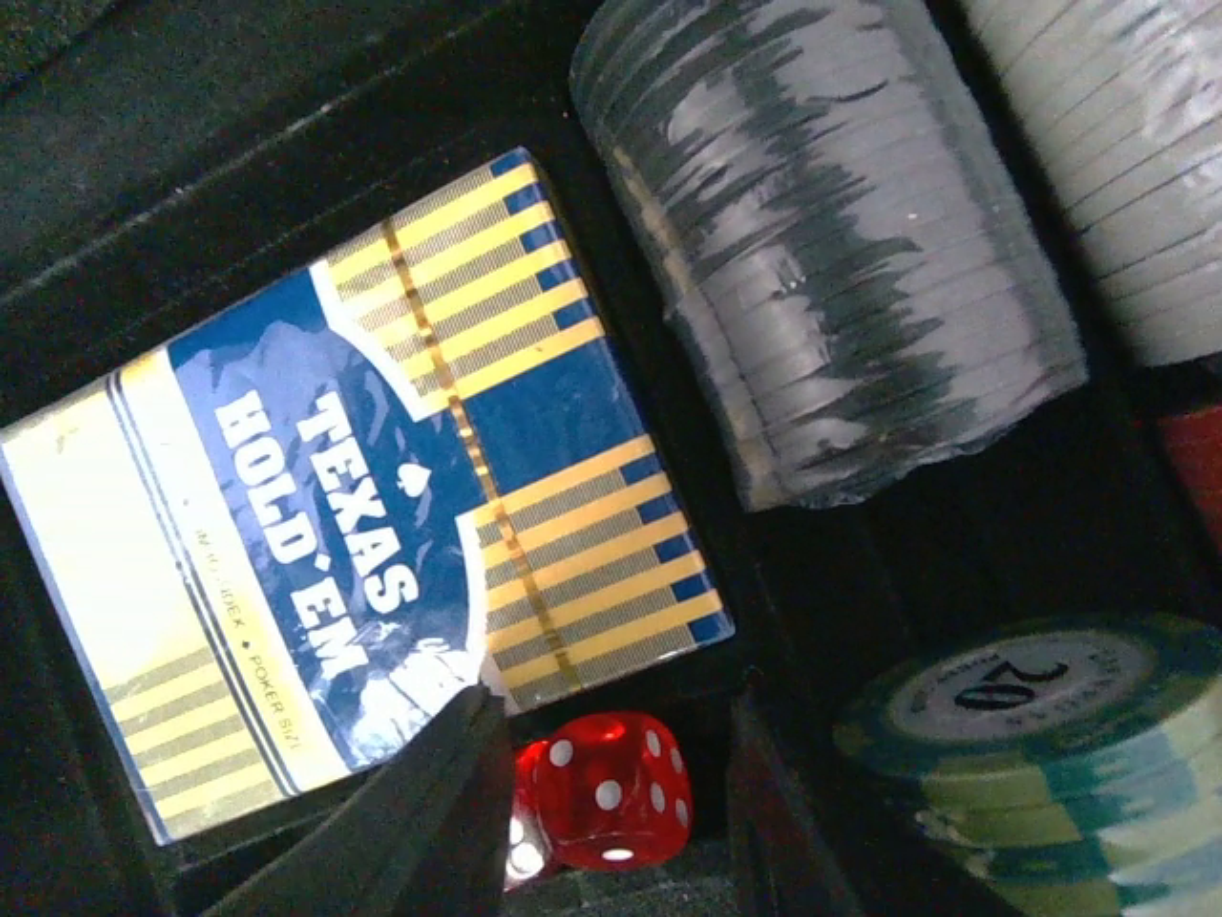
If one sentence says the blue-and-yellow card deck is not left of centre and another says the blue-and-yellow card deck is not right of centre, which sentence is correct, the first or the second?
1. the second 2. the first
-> 1
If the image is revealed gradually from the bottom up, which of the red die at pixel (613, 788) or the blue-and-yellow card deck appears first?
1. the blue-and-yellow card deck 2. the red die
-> 2
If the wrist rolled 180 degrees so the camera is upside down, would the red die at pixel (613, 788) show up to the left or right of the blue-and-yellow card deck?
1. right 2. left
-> 2
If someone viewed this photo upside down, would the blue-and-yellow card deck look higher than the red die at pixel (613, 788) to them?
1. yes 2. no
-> 2
